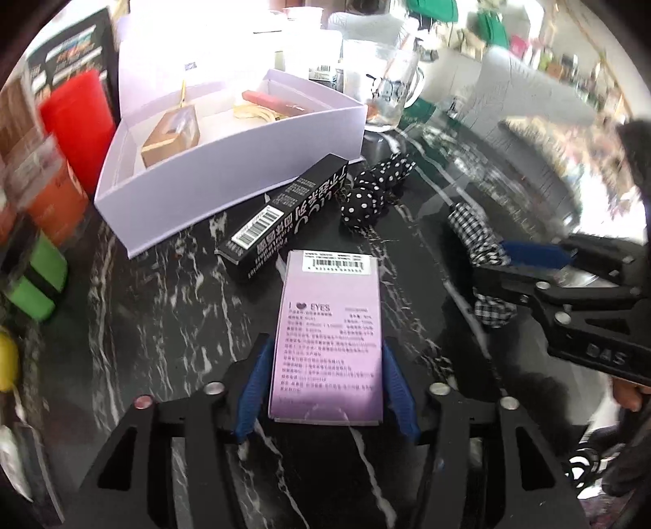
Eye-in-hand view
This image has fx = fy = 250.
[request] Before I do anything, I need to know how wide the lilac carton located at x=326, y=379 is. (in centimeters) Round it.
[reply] 5 cm.
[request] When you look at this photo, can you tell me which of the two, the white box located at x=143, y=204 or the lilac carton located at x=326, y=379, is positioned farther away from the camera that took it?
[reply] The white box.
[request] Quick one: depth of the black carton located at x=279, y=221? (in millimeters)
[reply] 138 mm.
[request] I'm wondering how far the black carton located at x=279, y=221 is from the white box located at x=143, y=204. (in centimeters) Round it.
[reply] 10 cm.
